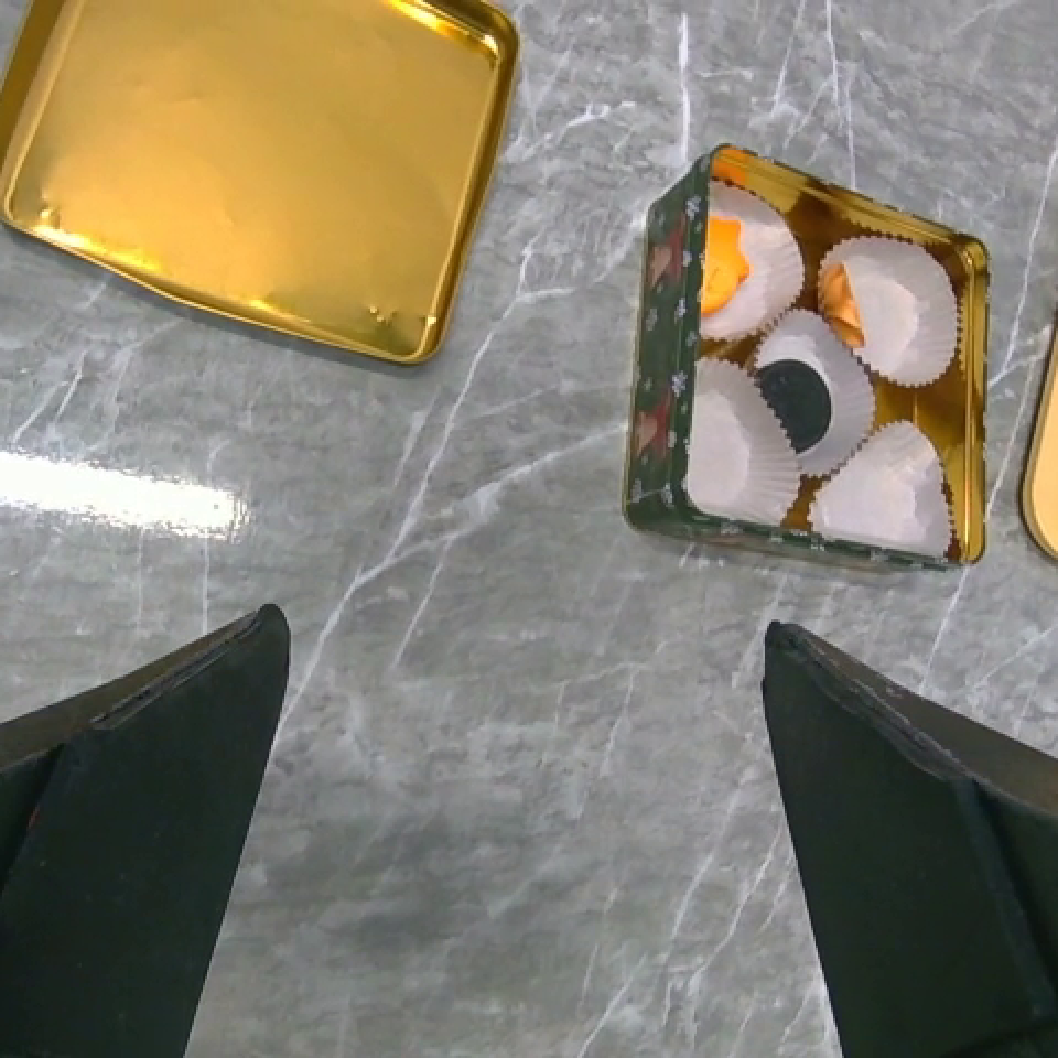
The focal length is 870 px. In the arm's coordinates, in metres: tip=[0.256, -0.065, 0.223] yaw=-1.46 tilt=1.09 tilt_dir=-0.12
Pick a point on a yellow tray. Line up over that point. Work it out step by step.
Yellow tray: pixel (274, 164)
Going straight down, the gripper lands at: (325, 656)
Offset right in the picture ≈ -0.034 m
Offset up in the picture ≈ 0.199 m
Picture right, in the arm's axes = (cos(yaw), sin(yaw)) = (cos(-1.46), sin(-1.46)) = (0.111, -0.994)
Picture up, in the arm's axes = (-sin(yaw), cos(yaw)) = (0.994, 0.111)
Move = offset right × picture right + offset up × picture up = -0.034 × (0.111, -0.994) + 0.199 × (0.994, 0.111) = (0.194, 0.056) m
New position = tip + move = (0.256, -0.065) + (0.194, 0.056) = (0.450, -0.009) m
Distance to move = √(0.194² + 0.056²) = 0.202 m
Lined up before the move (within 0.02 m)? 0.202 ≥ 0.02, so no
